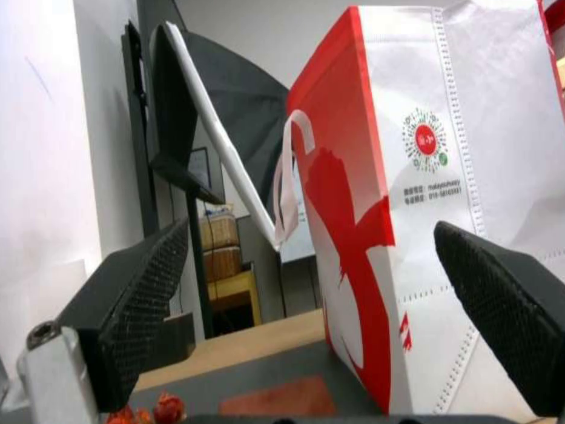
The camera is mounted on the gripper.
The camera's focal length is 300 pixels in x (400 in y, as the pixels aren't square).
Of the point at (384, 92) and the point at (41, 213), nearest the camera position is the point at (384, 92).
The distance between the camera and the round red-and-green logo at (426, 140) comes out to 27 centimetres.
The depth of the boxy red-and-white paper takeout bag at (427, 237) is 27 centimetres.
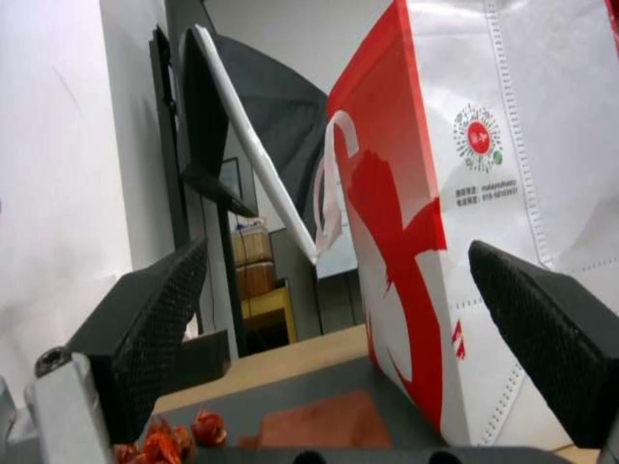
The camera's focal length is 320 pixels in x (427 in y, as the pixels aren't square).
Of the takeout bag at (420, 212) and the towel at (323, 421), nearest the camera position is the takeout bag.
The distance between the camera and the point at (57, 27) comes out to 88 centimetres.
The depth of the point at (108, 267) is 88 centimetres.
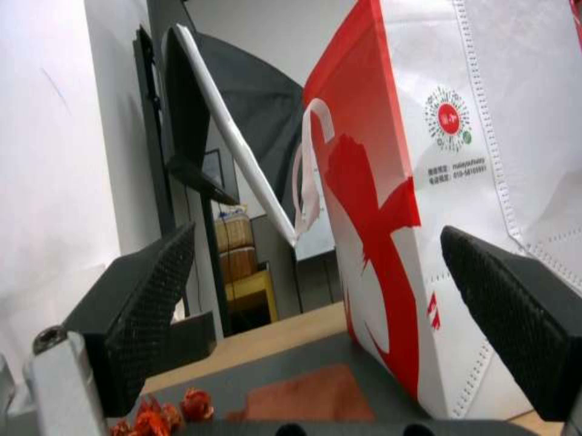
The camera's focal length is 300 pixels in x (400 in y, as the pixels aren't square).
Of the soft towel at (304, 399) and the stitched bag at (425, 199), nearest the camera position is the stitched bag.
The distance between the camera and the point at (443, 168) comes out to 27 centimetres.
The depth of the point at (442, 390) is 27 centimetres.
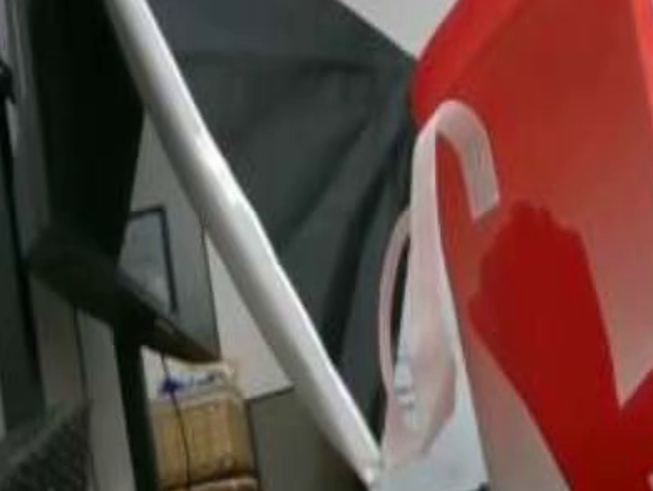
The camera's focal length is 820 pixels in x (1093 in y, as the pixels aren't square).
Of the point at (600, 12) and the point at (19, 84), nearest the camera position is the point at (600, 12).
The distance between the camera and the point at (327, 255) comes out to 105 centimetres.
The depth of the point at (129, 34) is 105 centimetres.
